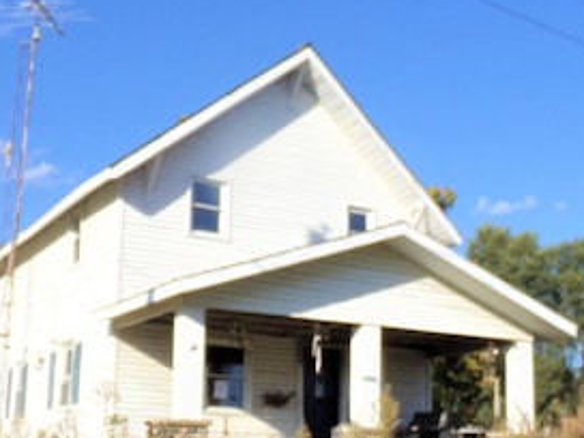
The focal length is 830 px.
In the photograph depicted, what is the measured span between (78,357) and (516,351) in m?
8.36

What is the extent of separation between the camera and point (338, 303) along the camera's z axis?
13911 millimetres

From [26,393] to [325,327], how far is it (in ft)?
26.2

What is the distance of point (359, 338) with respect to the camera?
46.4ft

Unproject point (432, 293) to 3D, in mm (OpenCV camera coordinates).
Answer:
(2486, 1341, 14871)

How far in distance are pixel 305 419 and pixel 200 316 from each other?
15.8ft

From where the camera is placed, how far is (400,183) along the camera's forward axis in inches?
750

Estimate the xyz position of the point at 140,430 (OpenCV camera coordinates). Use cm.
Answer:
(-268, 374, 1427)

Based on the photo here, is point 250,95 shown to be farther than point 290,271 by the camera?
Yes

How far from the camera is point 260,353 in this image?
1603cm

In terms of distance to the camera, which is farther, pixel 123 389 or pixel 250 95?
pixel 250 95

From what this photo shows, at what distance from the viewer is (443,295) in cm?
1498

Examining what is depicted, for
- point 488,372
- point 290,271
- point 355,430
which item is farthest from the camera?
point 488,372

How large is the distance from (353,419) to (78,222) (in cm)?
755

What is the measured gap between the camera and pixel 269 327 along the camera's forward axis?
1567 centimetres

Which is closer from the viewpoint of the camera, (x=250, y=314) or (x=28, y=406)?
(x=250, y=314)

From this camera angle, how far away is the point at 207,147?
16643 mm

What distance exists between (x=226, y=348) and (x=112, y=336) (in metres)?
2.34

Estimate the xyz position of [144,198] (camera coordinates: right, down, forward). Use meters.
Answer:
(-2.75, -0.35, 15.58)

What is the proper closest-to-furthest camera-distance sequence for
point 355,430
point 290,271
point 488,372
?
1. point 355,430
2. point 290,271
3. point 488,372

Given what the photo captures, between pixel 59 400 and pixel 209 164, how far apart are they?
5670 millimetres

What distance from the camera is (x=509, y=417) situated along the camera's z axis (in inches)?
577

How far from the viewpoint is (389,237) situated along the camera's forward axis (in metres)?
14.2
